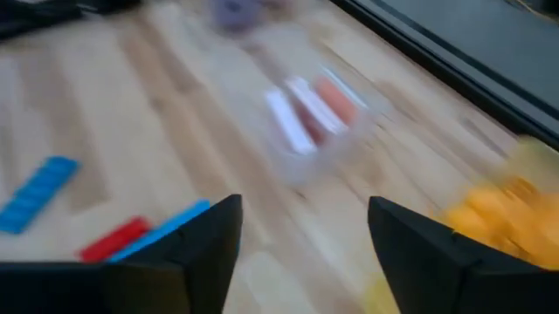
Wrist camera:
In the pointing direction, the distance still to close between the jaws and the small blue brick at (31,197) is 0.189 m.
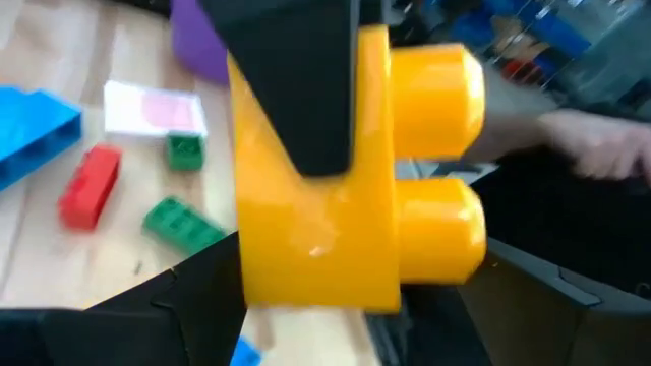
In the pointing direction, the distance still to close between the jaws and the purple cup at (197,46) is 0.329 m.
